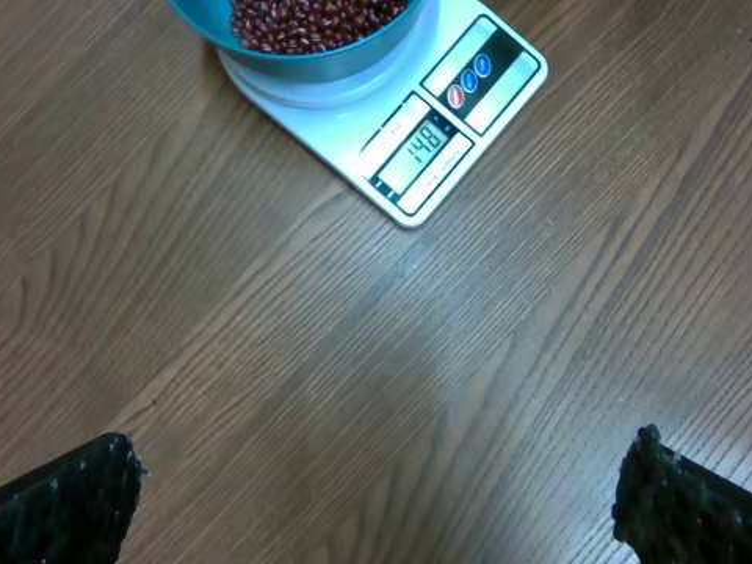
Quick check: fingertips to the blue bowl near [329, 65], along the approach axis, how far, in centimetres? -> 24.0 cm
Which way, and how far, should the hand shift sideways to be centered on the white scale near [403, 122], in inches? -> right 0.4 in
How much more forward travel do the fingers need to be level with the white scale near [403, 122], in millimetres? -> 283 mm
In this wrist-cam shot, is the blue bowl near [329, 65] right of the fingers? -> no
